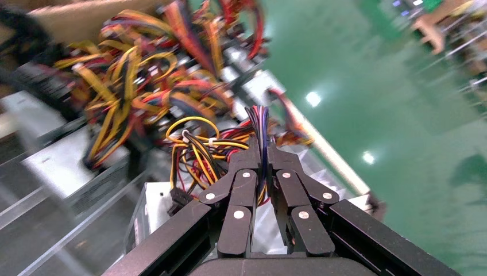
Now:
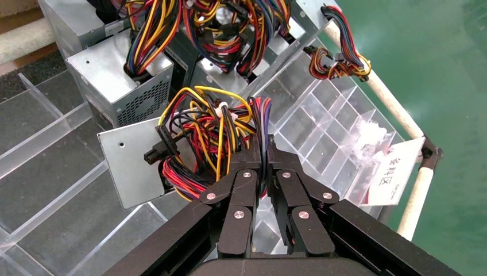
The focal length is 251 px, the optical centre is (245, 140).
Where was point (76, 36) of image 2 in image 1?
[36, 136]
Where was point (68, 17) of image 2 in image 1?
[31, 120]
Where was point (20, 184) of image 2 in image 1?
out of view
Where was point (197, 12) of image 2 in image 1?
[147, 117]
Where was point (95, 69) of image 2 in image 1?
[53, 165]
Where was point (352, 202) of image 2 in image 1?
hidden
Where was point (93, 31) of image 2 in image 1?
[53, 130]
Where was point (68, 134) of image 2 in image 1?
[21, 216]
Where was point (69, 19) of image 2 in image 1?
[32, 121]
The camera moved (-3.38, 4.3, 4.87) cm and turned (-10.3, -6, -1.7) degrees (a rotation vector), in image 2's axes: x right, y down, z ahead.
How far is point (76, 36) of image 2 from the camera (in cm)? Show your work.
In image 1: (36, 136)
Lens distortion: small
Corrected for the turn = (36, 136) rotated by (10.3, 6, 1.7) degrees = (74, 87)
Shift in y = 87 - 36 = 51 px
Pixels from centre = 87 - 140 = -53 px
Depth = (focal length × move down - pixels from centre × move ahead) / shift = (251 × 4.3 - (-53) × 4.87) / 51 = (1079.3 - (-258.11)) / 51 = 1337.41 / 51 = 26.2 cm
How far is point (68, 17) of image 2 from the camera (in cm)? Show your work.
In image 1: (31, 120)
Lens distortion: small
Corrected for the turn = (31, 120) rotated by (10.3, 6, 1.7) degrees = (68, 71)
Shift in y = 71 - 17 = 54 px
Pixels from centre = 71 - 140 = -69 px
Depth = (focal length × move down - pixels from centre × move ahead) / shift = (251 × 4.3 - (-69) × 4.87) / 54 = (1079.3 - (-336.03)) / 54 = 1415.33 / 54 = 26.2 cm
